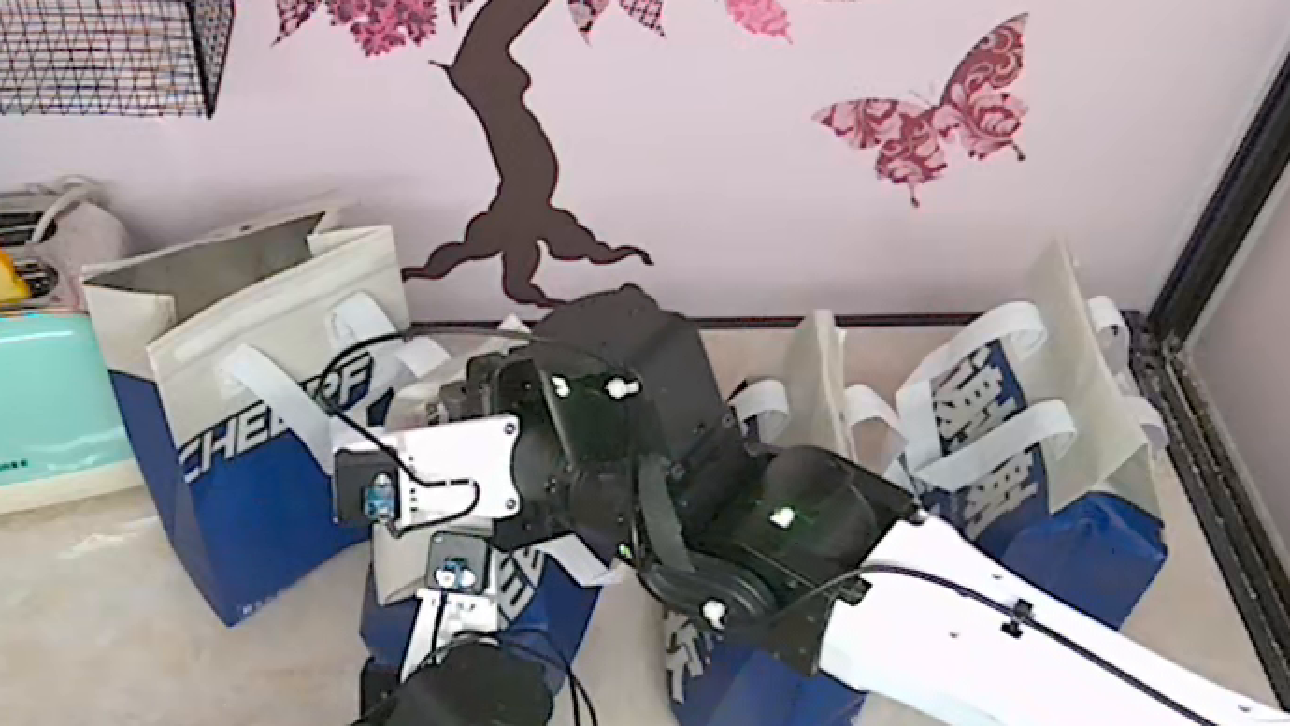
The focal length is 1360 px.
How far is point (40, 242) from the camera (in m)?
1.05
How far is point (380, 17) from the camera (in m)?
1.05
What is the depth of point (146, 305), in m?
0.90
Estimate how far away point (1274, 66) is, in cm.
107.4
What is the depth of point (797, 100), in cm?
110.9
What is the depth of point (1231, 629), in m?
1.03
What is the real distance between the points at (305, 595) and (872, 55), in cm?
61.5
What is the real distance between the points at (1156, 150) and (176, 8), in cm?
83.3
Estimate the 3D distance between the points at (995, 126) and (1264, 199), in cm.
23.4
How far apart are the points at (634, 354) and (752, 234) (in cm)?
74.1
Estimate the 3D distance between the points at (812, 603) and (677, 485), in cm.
7.3
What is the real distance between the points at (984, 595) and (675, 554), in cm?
11.8
